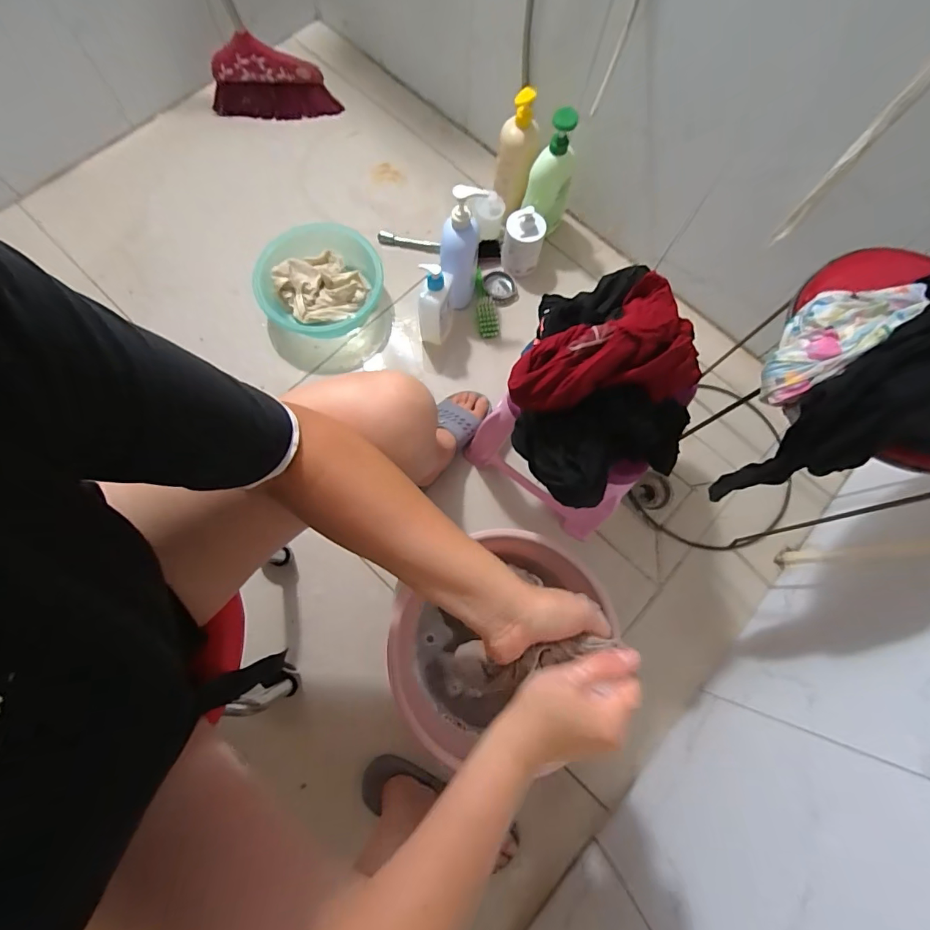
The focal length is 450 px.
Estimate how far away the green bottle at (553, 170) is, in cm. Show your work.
Edges: (577, 112), (546, 235)
Real size parallel to the image plane ≈ 26.4 cm
Size in the image = √((577 − 546)² + (235 − 112)²) = 127 px
Distance = focal length × real size / size in the image = 450 × 26.4 / 127 = 93.5 cm
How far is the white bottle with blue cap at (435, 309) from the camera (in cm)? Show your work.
Edges: (435, 264), (435, 345)
Real size parallel to the image plane ≈ 16.4 cm
Size in the image = 345 − 264 = 81 px
Distance = focal length × real size / size in the image = 450 × 16.4 / 81 = 91.1 cm
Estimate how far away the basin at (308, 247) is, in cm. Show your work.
Edges: (252, 280), (383, 280)
Real size parallel to the image plane ≈ 28.5 cm
Size in the image = 383 − 252 = 131 px
Distance = focal length × real size / size in the image = 450 × 28.5 / 131 = 97.9 cm
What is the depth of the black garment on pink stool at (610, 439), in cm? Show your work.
Edges: (517, 453), (686, 406)
Real size parallel to the image plane ≈ 21.4 cm
Size in the image = √((686 − 517)² + (453 − 406)²) = 175 px
Distance = focal length × real size / size in the image = 450 × 21.4 / 175 = 55.0 cm
